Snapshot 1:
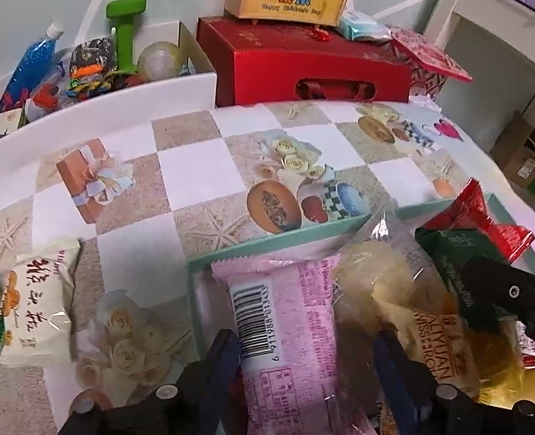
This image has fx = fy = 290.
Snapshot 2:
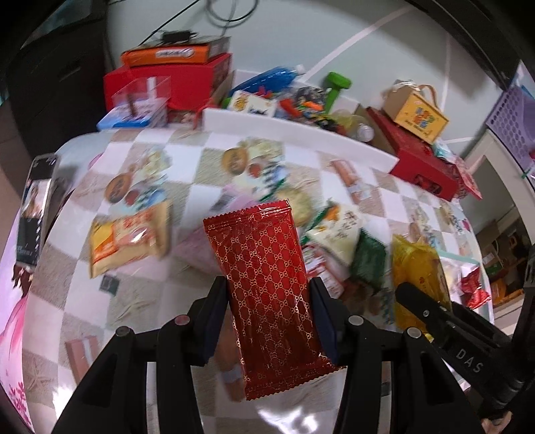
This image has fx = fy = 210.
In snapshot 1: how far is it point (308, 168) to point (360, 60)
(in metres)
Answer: 0.275m.
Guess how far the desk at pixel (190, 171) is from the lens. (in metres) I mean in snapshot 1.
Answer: 0.235m.
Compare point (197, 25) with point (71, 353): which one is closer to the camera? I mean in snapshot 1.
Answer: Point (71, 353).
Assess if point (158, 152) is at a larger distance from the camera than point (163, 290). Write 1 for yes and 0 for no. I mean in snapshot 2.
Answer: 1
